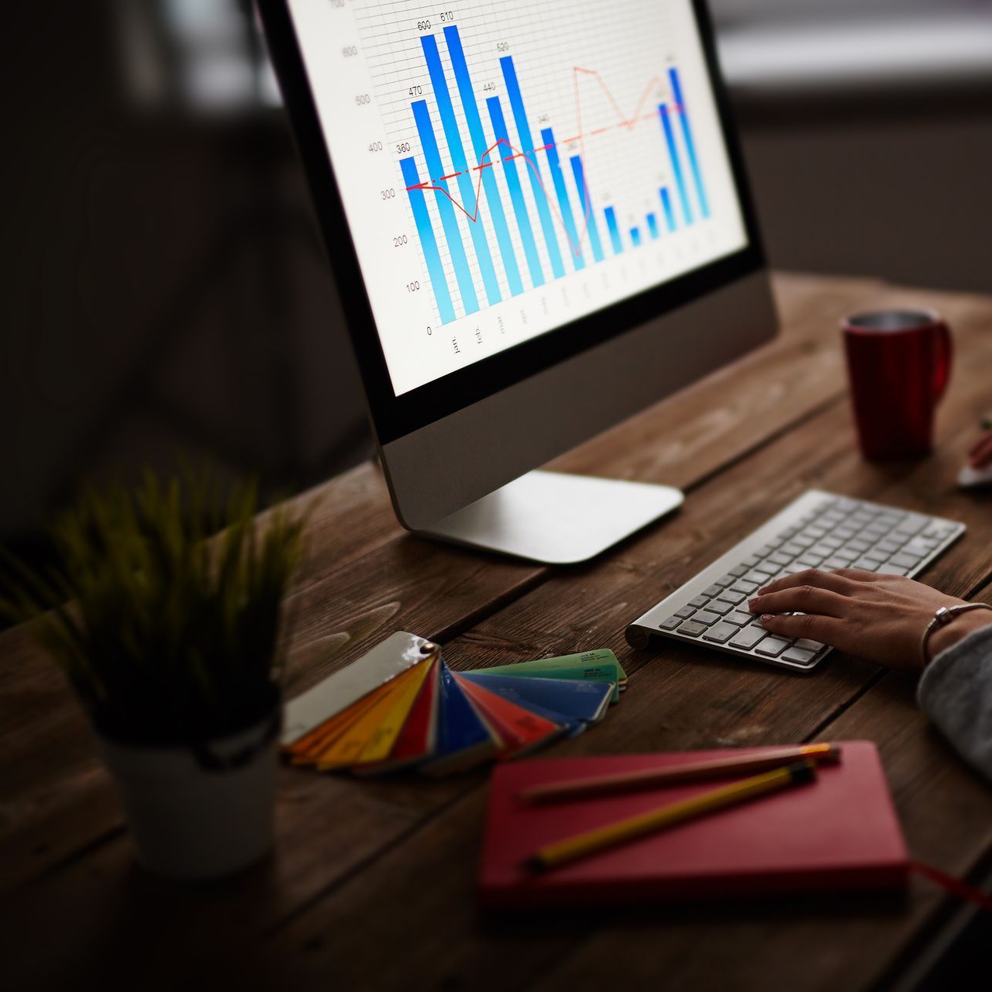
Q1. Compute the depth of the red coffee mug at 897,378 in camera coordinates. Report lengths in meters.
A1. 1.328 meters.

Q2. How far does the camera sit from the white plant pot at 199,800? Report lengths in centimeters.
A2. 88.6 centimeters.

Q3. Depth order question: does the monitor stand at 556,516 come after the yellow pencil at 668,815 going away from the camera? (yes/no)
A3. Yes.

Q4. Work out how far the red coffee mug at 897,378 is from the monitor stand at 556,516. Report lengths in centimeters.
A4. 26.6 centimeters.

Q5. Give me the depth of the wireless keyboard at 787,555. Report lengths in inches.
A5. 46.6 inches.

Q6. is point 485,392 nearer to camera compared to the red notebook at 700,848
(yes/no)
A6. No.

